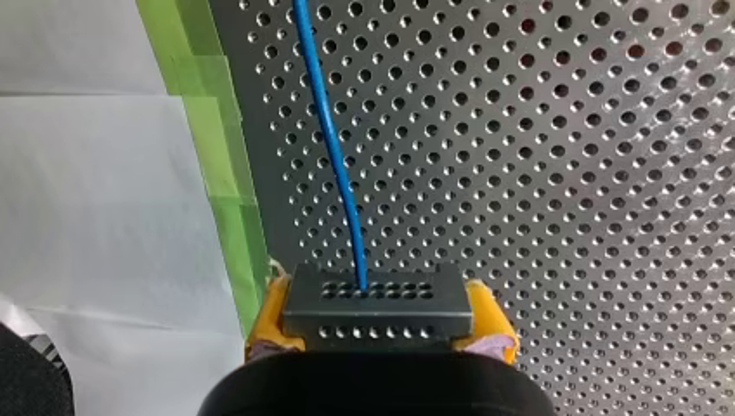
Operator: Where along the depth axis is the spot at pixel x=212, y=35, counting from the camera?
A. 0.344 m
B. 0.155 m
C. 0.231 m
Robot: A. 0.344 m
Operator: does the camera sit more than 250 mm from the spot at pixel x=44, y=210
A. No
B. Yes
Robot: B. Yes
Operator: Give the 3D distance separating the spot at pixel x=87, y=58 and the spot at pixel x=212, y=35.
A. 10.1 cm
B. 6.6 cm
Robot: A. 10.1 cm
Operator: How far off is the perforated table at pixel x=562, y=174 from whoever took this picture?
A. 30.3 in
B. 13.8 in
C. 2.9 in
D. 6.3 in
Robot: B. 13.8 in
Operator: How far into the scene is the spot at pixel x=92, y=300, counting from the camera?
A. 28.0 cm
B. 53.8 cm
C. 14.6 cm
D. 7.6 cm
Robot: B. 53.8 cm
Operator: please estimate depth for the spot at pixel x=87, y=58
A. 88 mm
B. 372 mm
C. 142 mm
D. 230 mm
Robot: B. 372 mm
